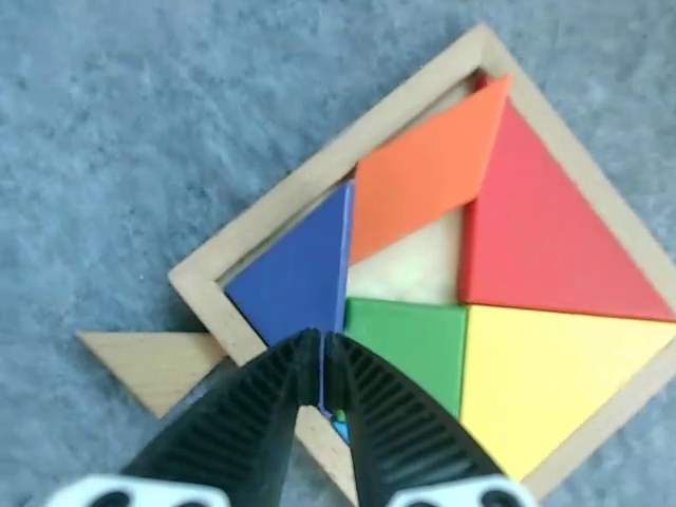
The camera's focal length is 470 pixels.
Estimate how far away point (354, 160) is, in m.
0.14
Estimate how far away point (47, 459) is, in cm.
14.6
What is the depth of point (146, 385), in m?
0.14
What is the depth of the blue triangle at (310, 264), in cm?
13.5
